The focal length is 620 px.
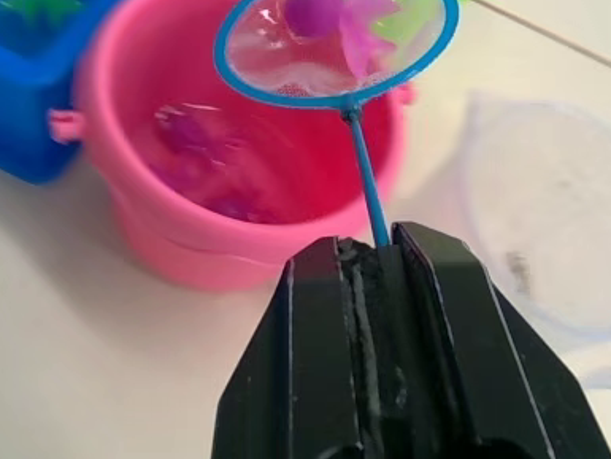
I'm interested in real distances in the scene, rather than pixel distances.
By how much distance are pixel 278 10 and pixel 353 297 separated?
148mm

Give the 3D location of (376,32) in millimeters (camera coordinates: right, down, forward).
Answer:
(21, -59, 185)

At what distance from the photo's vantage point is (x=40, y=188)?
25.2 centimetres

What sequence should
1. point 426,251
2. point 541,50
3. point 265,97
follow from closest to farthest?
point 426,251 → point 265,97 → point 541,50

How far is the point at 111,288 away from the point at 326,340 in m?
0.199

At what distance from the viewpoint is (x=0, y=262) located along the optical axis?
9.40 inches

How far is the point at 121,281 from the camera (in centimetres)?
24.8

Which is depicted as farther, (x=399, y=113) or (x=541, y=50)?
(x=541, y=50)

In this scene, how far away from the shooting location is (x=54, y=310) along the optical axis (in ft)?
0.782

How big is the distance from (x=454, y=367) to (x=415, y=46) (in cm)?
13.7

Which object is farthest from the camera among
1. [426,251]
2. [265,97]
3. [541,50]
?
[541,50]

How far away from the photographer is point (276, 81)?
0.620ft

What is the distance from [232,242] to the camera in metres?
0.188

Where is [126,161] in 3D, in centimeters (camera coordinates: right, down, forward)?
(-5.3, -2.0, 18.4)

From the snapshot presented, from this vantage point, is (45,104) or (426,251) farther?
(45,104)

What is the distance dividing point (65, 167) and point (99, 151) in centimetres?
7.6

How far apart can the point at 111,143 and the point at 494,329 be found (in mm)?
148

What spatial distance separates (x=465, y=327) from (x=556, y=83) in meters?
0.375

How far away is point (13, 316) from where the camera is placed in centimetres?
23.4

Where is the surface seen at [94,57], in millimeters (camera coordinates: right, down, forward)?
(-66, -54, 195)

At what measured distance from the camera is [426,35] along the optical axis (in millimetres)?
181

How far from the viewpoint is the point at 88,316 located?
0.241 metres
